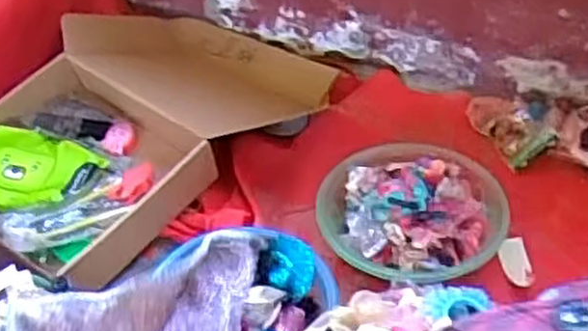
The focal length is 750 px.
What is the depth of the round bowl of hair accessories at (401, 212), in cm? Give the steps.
Edges: (315, 212), (510, 212)
Physical size ≈ 25.5 cm
Size in pixels = 510 − 315 = 195 px
Distance = focal length × physical size / size in pixels = 750 × 25.5 / 195 = 98.1 cm
